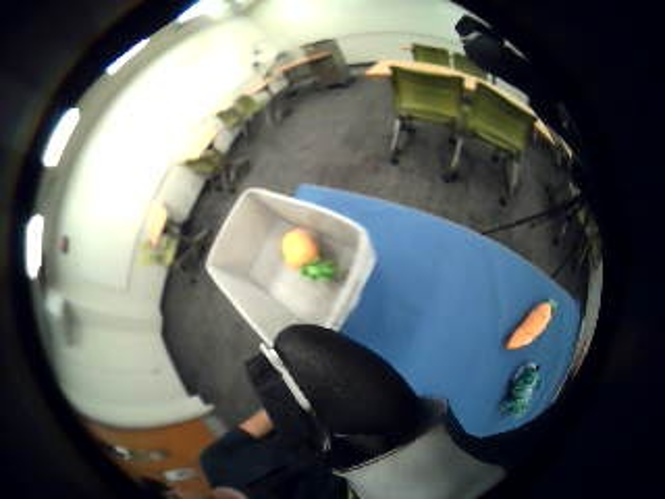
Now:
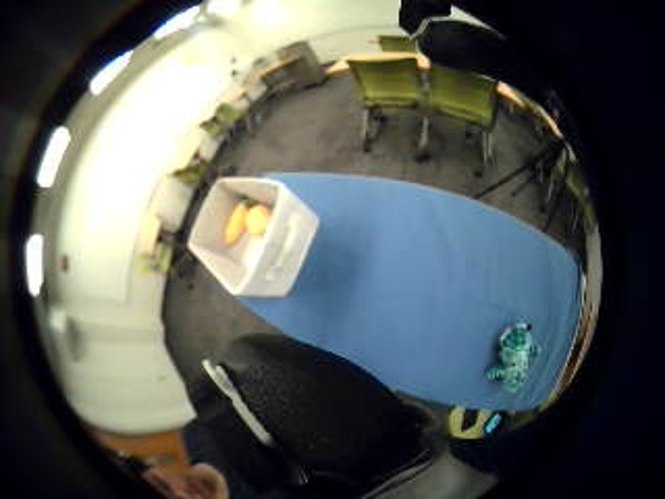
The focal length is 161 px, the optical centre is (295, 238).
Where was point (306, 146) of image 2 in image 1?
[330, 150]
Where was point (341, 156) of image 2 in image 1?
[367, 165]
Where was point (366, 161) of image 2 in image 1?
[393, 173]
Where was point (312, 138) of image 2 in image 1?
[337, 142]
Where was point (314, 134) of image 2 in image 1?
[340, 137]
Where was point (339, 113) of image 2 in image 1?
[368, 118]
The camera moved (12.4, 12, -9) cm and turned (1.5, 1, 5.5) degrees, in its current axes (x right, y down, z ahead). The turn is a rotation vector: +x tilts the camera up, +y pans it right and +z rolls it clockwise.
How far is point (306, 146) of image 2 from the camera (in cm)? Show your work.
Match in image 1: (330, 150)
Lens distortion: too large to triangulate
Depth ≈ 160.1 cm
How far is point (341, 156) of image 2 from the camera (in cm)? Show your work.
Match in image 1: (367, 165)
Lens distortion: too large to triangulate
Depth ≈ 133.3 cm
